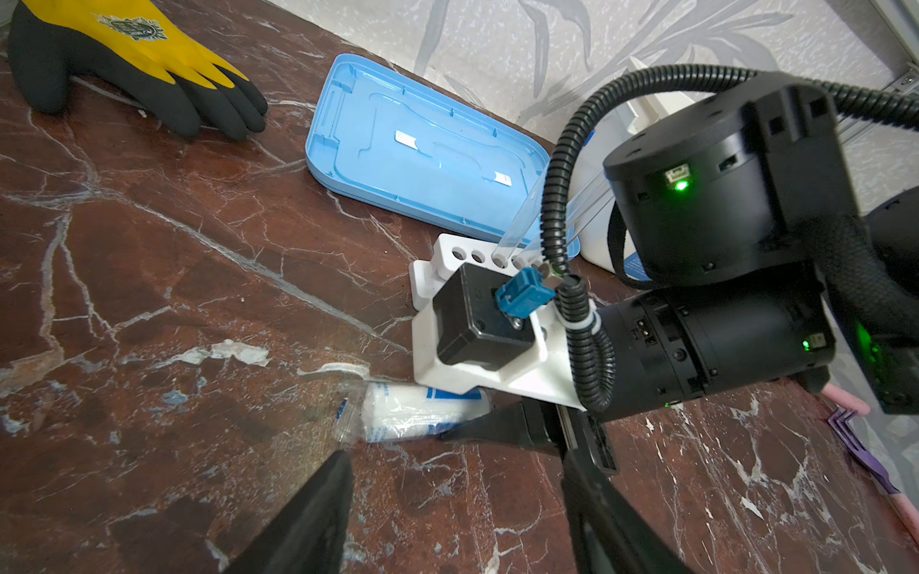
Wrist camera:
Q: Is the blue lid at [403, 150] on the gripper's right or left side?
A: left
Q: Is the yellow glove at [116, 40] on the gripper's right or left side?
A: left
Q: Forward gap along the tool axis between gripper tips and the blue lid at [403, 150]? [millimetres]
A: 349
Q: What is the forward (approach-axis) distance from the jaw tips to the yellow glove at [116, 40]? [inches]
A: 9.5
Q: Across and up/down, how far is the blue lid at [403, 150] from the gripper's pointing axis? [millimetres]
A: left by 59; up by 50
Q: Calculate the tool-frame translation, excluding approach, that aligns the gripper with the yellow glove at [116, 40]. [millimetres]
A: left by 257; up by 134
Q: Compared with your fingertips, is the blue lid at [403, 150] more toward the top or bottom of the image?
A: top
